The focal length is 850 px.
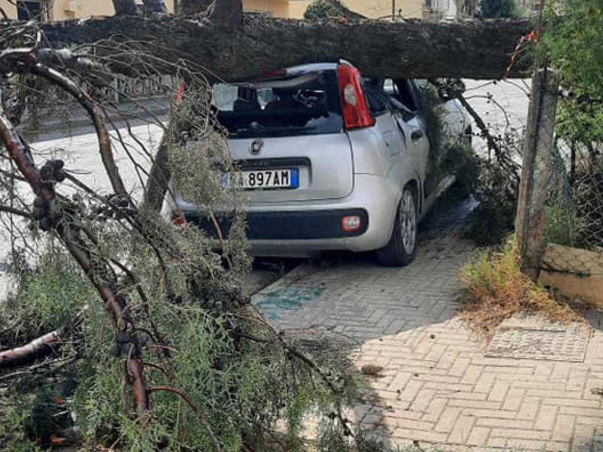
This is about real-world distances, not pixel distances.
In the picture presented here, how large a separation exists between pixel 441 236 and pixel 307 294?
2.18 m

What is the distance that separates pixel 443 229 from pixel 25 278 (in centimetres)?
613

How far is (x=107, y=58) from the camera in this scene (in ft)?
10.3

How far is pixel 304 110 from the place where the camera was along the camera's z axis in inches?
265

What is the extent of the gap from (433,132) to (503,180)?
36.6 inches

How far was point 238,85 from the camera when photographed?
4.36 meters

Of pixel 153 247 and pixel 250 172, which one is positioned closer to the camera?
pixel 153 247

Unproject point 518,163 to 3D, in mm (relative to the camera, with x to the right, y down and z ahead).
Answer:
(2007, -578, 7883)

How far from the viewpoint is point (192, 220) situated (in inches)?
145

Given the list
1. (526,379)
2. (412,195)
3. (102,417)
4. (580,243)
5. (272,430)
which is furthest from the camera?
(412,195)

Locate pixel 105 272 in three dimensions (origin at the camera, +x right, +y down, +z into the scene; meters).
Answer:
(-0.55, 0.13, 2.40)

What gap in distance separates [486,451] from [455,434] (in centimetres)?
22

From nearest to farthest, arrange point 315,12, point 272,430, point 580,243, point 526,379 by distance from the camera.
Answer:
point 272,430 < point 526,379 < point 580,243 < point 315,12

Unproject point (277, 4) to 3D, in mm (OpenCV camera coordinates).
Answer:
(-1067, -9774, 37608)

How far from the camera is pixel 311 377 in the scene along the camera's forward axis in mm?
3382

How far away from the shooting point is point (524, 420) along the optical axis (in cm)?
427

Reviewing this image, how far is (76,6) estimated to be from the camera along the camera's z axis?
2355 centimetres

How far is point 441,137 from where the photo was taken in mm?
8420

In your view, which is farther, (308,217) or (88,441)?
(308,217)

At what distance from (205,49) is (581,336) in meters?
3.71

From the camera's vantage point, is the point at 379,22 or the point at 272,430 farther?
the point at 379,22

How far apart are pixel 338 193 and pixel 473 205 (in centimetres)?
294

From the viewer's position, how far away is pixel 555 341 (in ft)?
17.4
